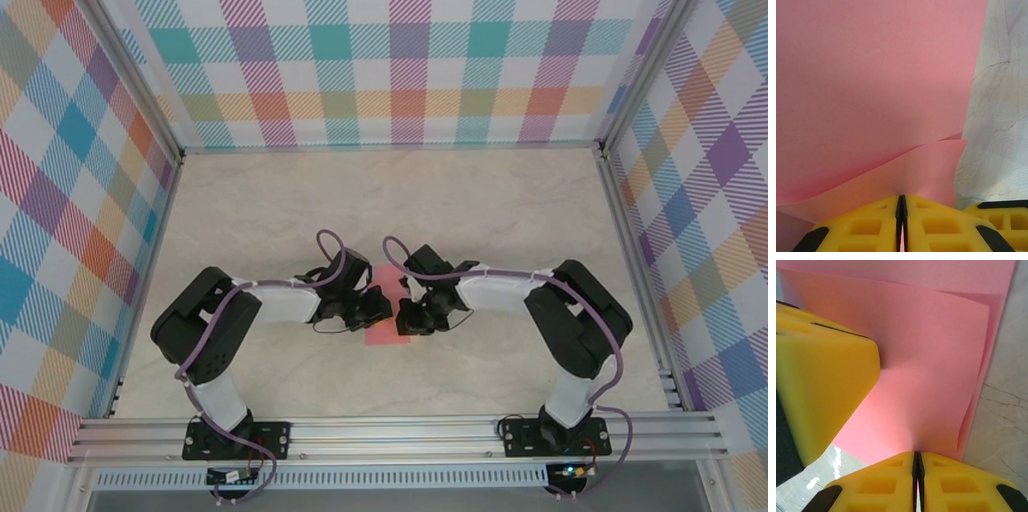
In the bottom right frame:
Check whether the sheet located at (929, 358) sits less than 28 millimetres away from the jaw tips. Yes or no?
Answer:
no
